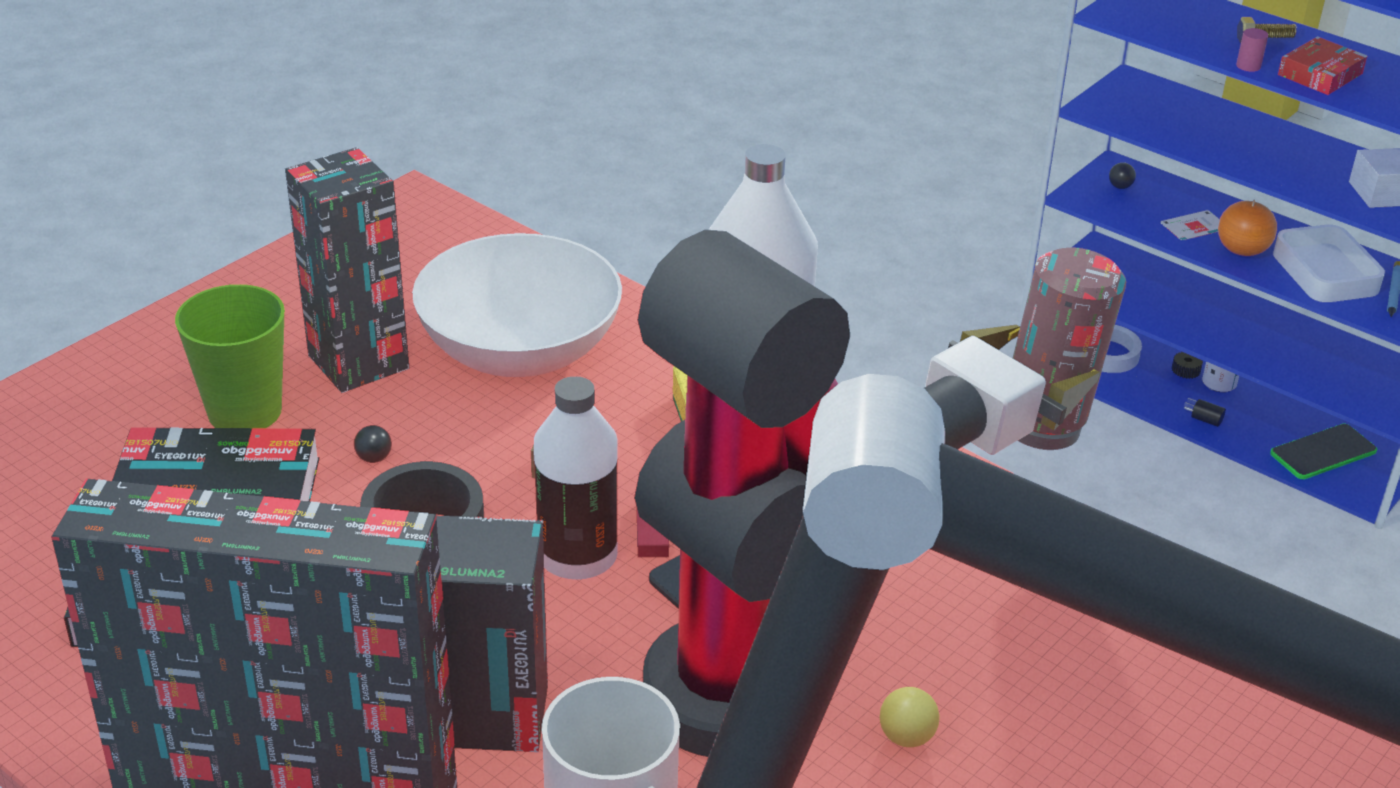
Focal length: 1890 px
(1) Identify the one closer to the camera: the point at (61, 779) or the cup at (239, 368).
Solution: The point at (61, 779)
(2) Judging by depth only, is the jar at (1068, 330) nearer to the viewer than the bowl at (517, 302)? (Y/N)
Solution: Y
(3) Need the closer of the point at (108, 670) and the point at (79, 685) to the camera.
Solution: The point at (108, 670)
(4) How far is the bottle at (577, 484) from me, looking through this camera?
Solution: Approx. 1.43 metres
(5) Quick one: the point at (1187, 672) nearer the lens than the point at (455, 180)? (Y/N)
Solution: Y
